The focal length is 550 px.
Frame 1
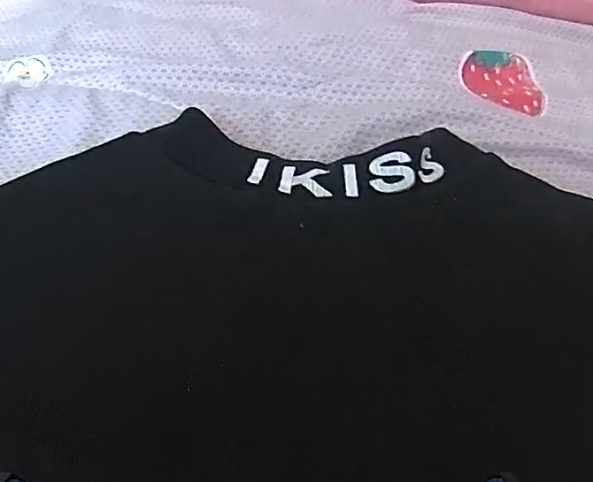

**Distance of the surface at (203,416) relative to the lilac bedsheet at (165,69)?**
Approximately 23.4 cm.

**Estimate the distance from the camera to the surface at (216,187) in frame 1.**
Approximately 23.0 cm.

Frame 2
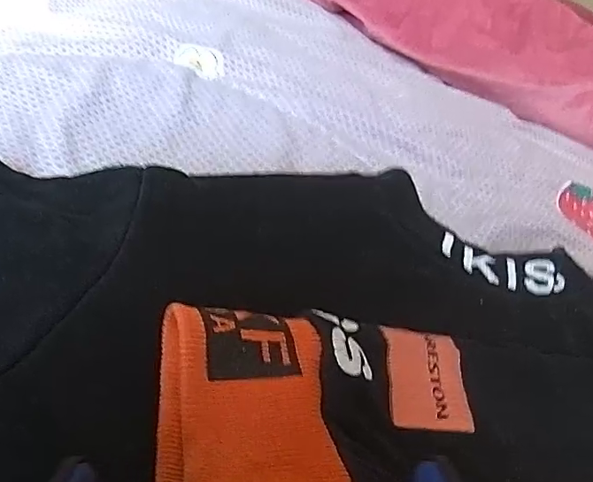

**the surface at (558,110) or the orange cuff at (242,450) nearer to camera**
The orange cuff at (242,450).

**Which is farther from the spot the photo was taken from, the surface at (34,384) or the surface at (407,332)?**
The surface at (407,332).

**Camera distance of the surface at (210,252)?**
Approximately 20.7 cm.

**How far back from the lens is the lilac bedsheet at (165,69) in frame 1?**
Approximately 32.0 cm.

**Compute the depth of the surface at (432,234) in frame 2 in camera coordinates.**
Approximately 27.2 cm.

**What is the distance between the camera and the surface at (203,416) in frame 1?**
Approximately 15.8 cm.

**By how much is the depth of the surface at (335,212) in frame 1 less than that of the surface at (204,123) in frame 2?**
6.4 cm.

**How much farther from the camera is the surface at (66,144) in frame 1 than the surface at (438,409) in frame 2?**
6.8 cm.

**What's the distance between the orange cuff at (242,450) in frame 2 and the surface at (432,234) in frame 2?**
Approximately 16.7 cm.

